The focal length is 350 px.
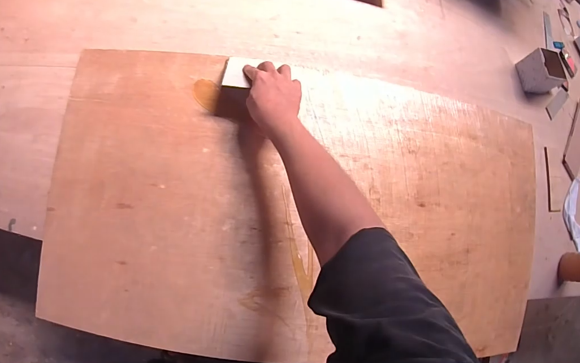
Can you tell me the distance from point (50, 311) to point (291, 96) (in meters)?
0.631

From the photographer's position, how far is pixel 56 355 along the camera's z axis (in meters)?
1.204

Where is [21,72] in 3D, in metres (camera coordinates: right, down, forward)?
(-0.624, -0.271, 0.617)

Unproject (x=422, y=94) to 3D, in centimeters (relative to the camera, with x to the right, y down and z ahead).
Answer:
(32.2, -19.5, 76.2)

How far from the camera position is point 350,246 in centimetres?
39.0

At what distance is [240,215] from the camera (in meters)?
0.645

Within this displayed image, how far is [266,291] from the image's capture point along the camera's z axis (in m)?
0.643

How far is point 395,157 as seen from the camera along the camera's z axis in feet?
2.382

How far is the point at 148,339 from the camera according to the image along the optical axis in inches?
23.13

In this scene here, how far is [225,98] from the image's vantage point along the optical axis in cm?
66.8

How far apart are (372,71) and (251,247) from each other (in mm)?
471

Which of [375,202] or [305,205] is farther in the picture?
[375,202]

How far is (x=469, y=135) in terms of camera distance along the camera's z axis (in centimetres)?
77.0

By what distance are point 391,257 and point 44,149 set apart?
0.688 metres

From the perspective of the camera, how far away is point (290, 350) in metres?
0.642

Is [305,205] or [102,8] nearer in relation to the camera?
[305,205]

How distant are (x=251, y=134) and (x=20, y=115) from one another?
53.2 centimetres

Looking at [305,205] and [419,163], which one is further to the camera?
[419,163]

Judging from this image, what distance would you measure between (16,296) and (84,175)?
1.199 m

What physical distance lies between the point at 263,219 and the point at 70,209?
1.268 feet

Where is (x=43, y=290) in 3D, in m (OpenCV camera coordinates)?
(-0.485, 0.230, 0.549)
